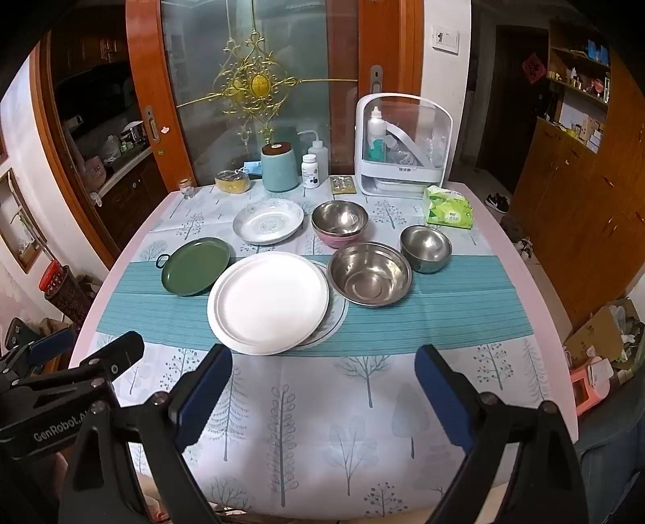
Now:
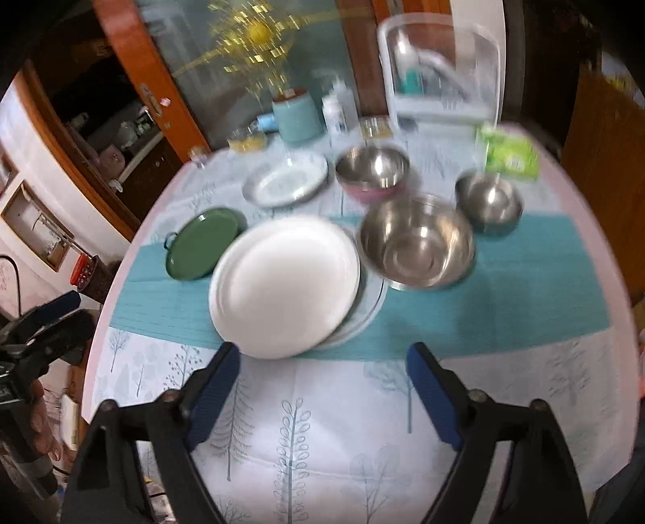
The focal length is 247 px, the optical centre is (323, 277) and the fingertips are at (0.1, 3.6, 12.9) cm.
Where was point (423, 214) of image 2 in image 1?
[375, 257]
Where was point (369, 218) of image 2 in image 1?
[336, 258]
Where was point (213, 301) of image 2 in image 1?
[211, 314]
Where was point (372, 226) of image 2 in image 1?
[338, 264]
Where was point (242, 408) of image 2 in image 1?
[238, 396]
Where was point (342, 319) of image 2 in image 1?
[315, 328]
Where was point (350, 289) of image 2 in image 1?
[321, 308]
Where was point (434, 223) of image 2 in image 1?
[383, 263]
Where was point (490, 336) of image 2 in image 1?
[425, 340]
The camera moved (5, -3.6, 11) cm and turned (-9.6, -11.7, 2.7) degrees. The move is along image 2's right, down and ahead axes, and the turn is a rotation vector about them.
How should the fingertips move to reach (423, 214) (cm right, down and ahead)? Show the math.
In image 1: (375, 257)
Lens distortion: small
Corrected for the turn = (375, 257) rotated by (9.6, 11.7, -2.7) degrees = (431, 207)
Parallax in x = 431 - 423 = 8 px, too small to triangulate
Depth ~ 31.2 cm
Right of the camera ~ 13.8 cm
Down from the camera ~ -8.6 cm
From the fingertips = (right, down, depth) - fingertips = (13.8, -8.6, 31.2) - (0.1, 3.6, 12.9) = (13.7, -12.2, 18.3) cm
Would the fingertips close on that exact spot? no
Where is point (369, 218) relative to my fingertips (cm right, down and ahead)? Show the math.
In image 1: (336, 258)
Lens distortion: too large to triangulate
Depth ~ 31.5 cm
Right of the camera ~ 6.1 cm
Down from the camera ~ -7.8 cm
From the fingertips = (right, down, depth) - fingertips = (6.1, -7.8, 31.5) - (0.1, 3.6, 12.9) = (6.0, -11.4, 18.6) cm
Would the fingertips close on that exact spot? no
